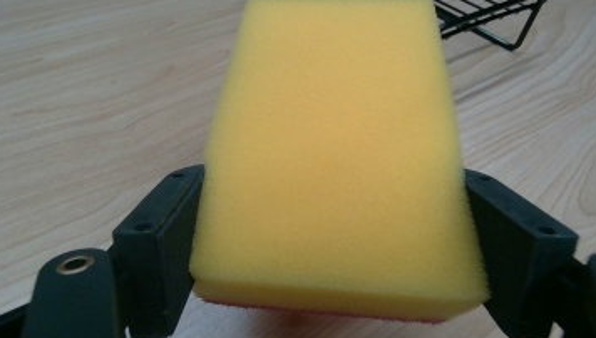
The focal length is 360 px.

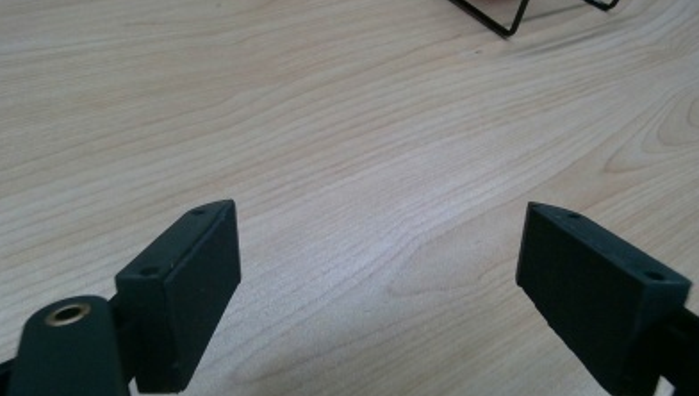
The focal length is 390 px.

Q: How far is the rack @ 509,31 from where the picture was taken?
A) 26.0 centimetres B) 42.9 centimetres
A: A
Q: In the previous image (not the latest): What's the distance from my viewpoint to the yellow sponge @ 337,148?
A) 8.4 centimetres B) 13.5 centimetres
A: A
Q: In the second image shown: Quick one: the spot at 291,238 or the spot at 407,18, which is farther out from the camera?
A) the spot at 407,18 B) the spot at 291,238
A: A
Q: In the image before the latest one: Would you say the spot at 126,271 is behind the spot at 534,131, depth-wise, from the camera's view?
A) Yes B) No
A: B
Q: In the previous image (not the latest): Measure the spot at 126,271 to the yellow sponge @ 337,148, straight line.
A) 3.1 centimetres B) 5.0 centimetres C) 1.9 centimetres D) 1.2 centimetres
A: B
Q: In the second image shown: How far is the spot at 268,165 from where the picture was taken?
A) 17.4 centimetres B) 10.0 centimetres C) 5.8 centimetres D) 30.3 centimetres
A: A
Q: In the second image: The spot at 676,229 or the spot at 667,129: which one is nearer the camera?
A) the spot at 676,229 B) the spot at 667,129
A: A
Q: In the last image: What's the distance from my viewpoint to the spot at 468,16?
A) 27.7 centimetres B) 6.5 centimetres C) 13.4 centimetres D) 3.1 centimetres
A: A
